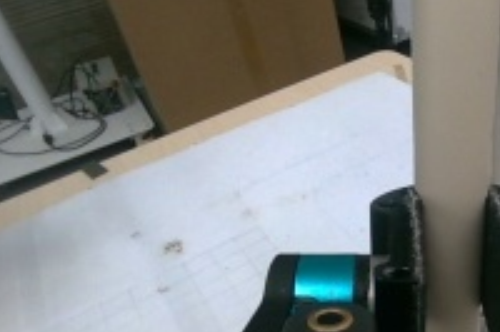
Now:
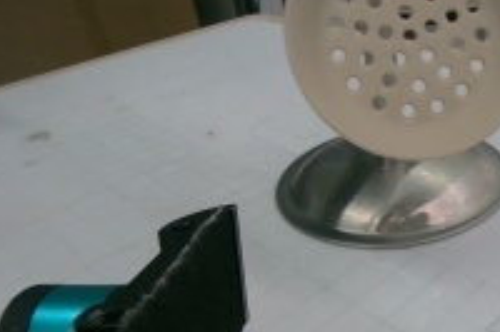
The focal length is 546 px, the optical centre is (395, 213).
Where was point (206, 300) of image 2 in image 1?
on the gripper
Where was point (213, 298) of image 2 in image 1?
on the gripper
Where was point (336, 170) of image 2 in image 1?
out of view
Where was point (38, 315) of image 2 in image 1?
on the gripper
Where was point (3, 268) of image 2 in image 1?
out of view
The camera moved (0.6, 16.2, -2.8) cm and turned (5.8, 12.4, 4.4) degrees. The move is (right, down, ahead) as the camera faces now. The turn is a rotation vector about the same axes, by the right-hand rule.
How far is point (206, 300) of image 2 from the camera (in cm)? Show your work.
Match in image 1: it moves with the camera, so can't triangulate
Depth ≈ 8.3 cm
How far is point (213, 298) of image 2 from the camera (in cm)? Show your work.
Match in image 1: it moves with the camera, so can't triangulate
Depth ≈ 8.6 cm
